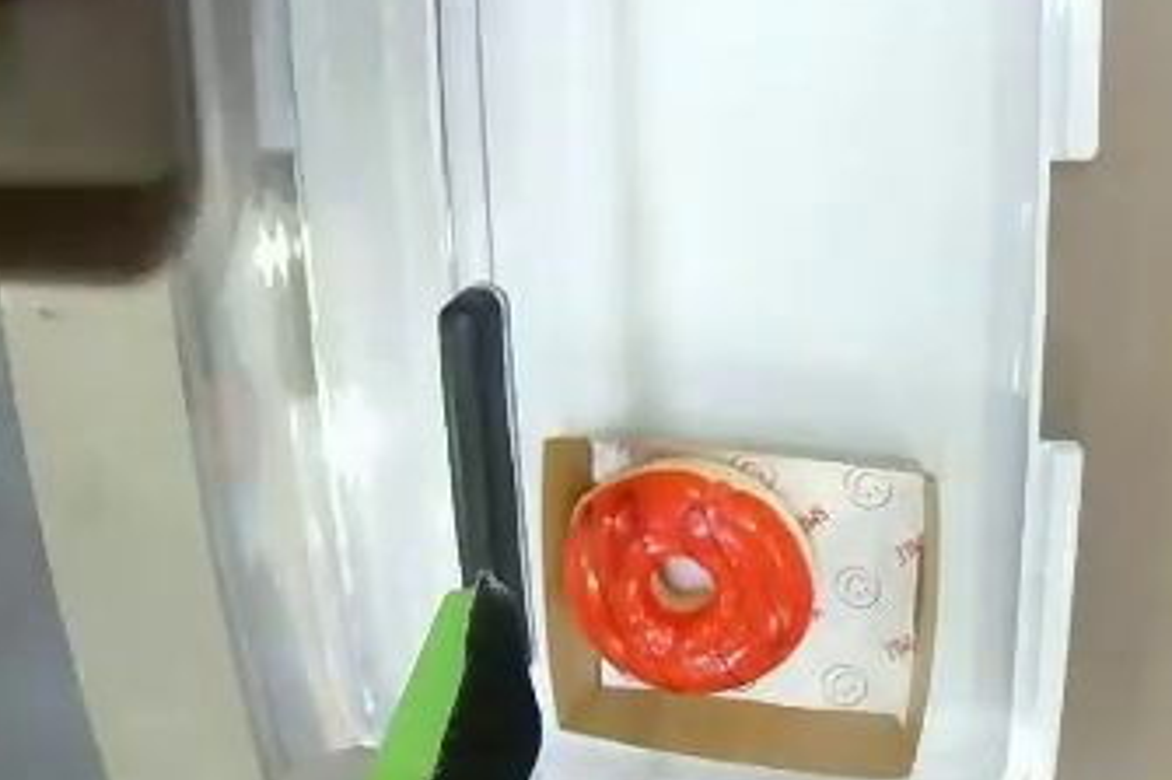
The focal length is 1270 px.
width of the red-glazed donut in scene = 4 inches
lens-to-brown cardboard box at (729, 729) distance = 18 inches
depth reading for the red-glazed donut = 17 inches
